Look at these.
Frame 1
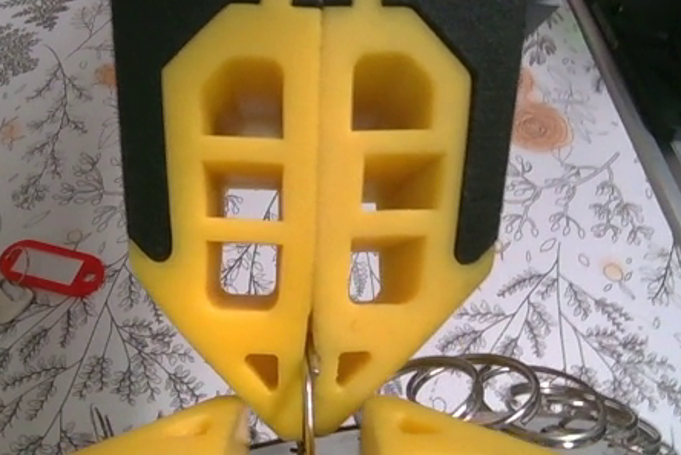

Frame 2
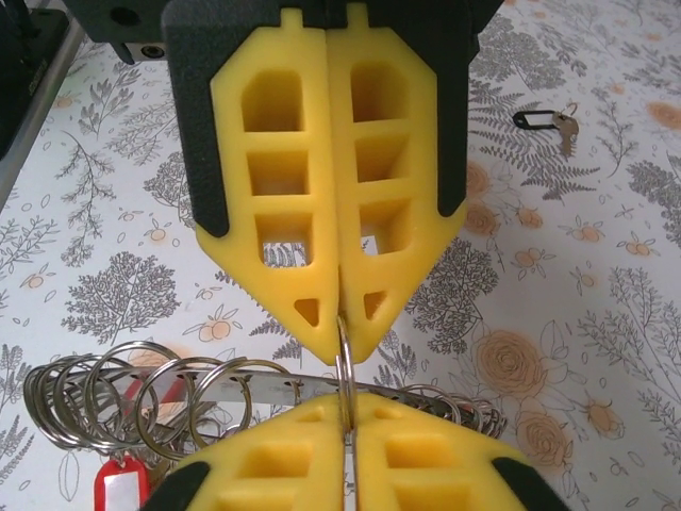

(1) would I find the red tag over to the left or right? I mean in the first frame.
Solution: left
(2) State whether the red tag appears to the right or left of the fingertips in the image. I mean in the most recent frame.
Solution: left
